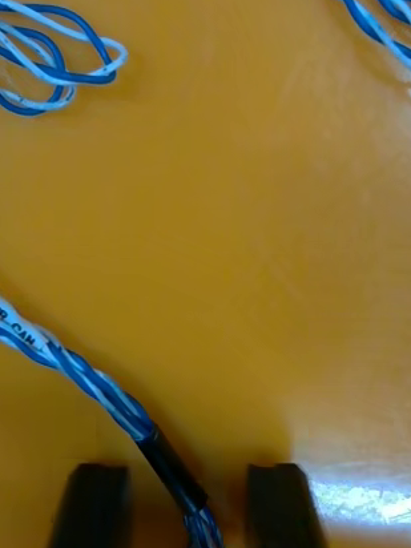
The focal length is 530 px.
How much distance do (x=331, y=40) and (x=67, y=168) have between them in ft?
0.151

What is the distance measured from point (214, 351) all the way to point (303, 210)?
0.098 feet

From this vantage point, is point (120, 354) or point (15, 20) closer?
point (15, 20)

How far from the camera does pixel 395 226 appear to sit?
0.297 ft

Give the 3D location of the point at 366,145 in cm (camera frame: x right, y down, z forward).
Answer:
(2.6, -2.1, 8.5)

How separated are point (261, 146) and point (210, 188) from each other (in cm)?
1.1

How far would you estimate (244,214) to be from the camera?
0.088 metres

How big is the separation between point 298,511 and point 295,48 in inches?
3.02

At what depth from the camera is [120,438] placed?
4.00 inches

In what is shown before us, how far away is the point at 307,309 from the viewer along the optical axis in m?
0.095

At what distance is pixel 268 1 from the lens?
7.6cm

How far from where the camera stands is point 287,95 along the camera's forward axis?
3.19 inches

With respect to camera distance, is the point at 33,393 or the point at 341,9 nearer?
the point at 341,9

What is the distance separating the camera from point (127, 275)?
90 mm

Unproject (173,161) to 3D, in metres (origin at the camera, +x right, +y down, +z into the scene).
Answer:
(-0.005, -0.018, 0.084)

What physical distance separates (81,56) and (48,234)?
0.096 ft

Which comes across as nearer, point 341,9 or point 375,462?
point 341,9

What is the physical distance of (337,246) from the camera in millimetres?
91

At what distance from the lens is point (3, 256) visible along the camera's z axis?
0.286ft

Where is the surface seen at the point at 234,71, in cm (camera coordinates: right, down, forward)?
(0.5, -3.2, 7.9)
